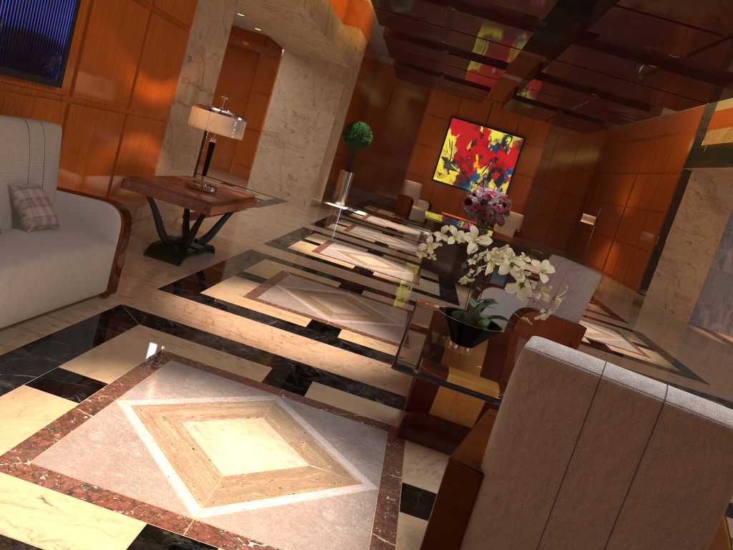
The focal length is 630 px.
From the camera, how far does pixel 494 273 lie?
8.52m

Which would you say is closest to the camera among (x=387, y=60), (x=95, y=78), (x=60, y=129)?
(x=60, y=129)

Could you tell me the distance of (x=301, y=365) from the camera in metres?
3.73

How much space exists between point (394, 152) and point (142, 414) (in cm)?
1682

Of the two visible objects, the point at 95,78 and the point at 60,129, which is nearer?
the point at 60,129

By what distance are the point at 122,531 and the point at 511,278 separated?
289 inches

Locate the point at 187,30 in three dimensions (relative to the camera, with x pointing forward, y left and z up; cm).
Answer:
(554, 156, 191)

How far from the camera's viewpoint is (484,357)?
3171 millimetres

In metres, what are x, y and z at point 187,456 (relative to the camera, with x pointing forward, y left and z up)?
(2.41, 0.68, -0.79)

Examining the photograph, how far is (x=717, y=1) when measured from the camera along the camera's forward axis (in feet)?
16.9

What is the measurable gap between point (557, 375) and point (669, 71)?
731 cm

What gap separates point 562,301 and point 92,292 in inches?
124

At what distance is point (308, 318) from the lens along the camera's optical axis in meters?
4.73

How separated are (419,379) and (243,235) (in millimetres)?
4578

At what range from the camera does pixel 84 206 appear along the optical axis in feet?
12.2

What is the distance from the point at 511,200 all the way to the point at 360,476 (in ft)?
48.2

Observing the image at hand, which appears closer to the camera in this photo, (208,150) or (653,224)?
(208,150)

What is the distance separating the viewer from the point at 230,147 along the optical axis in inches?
557

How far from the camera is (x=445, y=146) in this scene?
16578 millimetres

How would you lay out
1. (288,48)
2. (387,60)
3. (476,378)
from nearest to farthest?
(476,378) → (288,48) → (387,60)

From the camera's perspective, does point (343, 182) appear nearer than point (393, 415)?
No

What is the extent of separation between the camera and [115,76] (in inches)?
180

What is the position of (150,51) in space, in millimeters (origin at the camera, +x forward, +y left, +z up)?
(4962, 1688, 1546)
